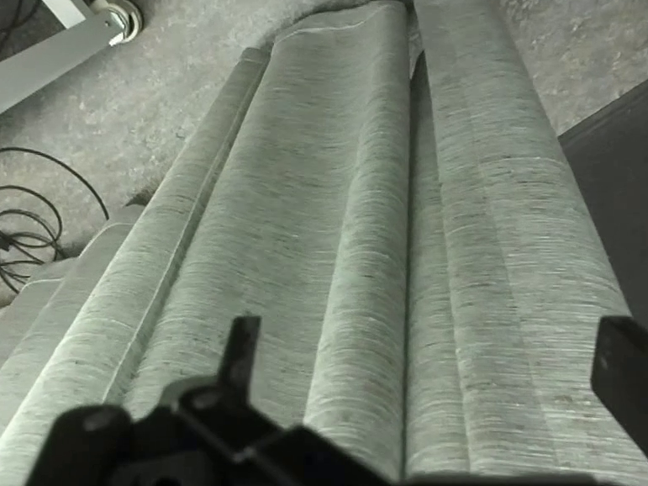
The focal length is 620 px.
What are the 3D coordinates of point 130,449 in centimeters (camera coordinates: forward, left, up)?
(10.5, 3.4, -3.6)

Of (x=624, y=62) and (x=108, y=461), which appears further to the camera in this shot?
(x=624, y=62)

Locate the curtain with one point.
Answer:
[305,189]

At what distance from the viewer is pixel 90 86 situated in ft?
4.594

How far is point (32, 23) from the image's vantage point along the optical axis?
1345mm

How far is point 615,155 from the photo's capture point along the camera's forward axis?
1357 mm

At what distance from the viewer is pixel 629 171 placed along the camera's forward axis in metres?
1.371

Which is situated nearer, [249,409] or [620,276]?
[249,409]

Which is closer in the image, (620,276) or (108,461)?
(108,461)

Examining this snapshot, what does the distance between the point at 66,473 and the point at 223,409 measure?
2.9 cm

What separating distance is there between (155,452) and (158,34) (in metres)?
1.349

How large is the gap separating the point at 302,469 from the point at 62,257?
5.643 ft

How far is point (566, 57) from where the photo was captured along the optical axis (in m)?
1.267

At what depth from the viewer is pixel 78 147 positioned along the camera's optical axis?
1484mm

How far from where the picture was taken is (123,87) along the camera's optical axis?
1395mm

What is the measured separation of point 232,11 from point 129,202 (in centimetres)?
54.8

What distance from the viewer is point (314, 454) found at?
0.092m

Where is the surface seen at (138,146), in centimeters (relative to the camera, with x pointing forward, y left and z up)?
(146.5, 44.3, 22.9)
